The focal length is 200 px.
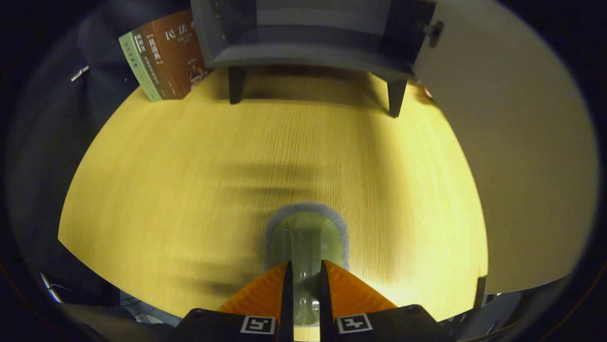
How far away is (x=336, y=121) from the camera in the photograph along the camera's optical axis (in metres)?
0.231

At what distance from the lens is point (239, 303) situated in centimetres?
8.0

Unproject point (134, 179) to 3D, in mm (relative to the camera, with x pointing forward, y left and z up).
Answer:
(182, 203, -7)

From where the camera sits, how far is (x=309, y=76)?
26.9 cm

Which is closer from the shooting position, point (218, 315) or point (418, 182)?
point (218, 315)

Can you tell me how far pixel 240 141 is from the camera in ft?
0.695

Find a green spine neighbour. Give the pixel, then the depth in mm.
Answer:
(167, 55), 167 mm

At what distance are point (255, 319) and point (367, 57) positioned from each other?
0.845 ft

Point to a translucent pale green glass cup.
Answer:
[306,242]

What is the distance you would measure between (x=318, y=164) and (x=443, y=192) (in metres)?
0.152

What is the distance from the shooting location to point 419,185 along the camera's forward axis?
0.655 ft

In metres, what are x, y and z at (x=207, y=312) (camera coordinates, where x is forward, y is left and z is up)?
(0.062, 0.044, -0.072)

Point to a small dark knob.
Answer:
(435, 30)

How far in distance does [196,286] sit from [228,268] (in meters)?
0.042

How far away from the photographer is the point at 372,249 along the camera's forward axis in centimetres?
16.8

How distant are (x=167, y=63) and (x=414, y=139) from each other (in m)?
0.331

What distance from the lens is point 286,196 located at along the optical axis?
187mm

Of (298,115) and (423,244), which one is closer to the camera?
(423,244)

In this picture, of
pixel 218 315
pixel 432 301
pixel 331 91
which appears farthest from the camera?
pixel 331 91

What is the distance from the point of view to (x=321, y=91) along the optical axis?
0.254 metres
